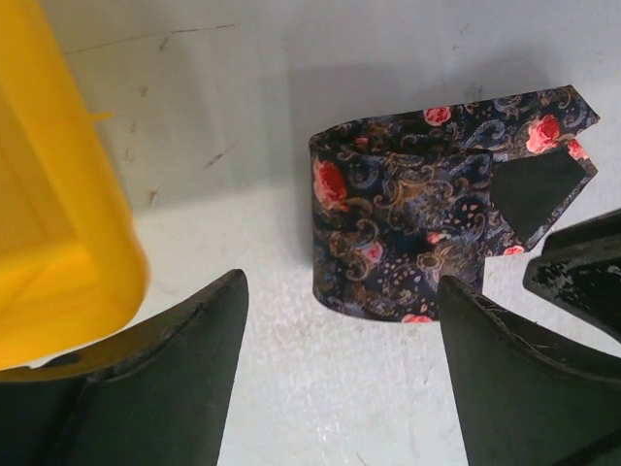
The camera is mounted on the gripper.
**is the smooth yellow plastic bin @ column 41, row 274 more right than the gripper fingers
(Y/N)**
N

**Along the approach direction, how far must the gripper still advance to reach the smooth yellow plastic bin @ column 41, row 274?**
Estimated 1.0 cm.

